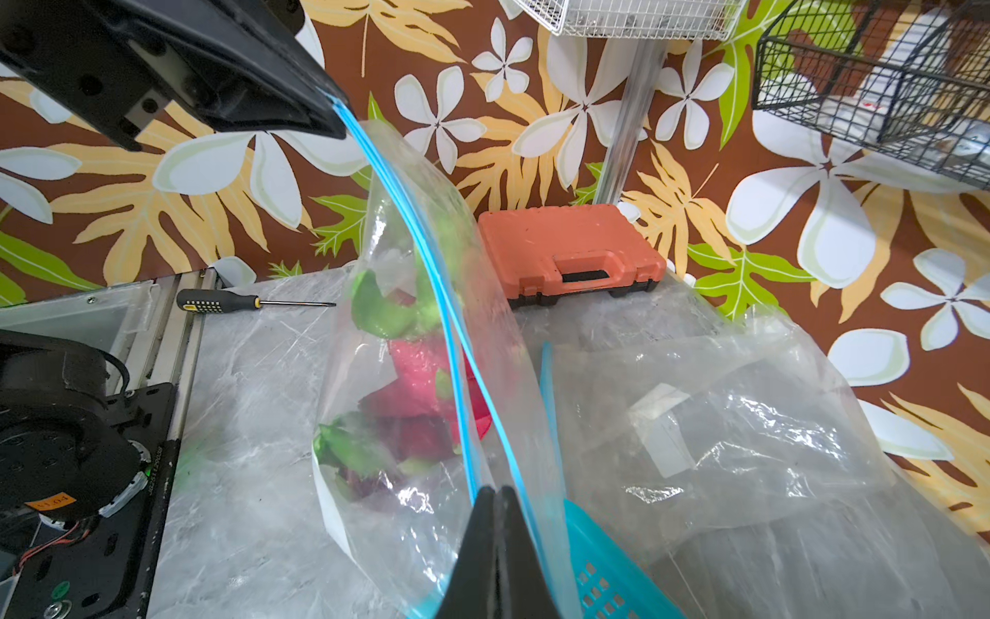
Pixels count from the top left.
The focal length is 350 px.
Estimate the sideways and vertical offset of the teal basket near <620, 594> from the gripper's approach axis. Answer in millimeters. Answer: Move the gripper 77 millimeters right and 154 millimeters down.
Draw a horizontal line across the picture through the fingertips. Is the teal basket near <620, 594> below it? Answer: Yes.
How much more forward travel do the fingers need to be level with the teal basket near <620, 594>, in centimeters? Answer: Approximately 5.5 centimeters.
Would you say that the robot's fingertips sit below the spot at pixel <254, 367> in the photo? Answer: Yes.
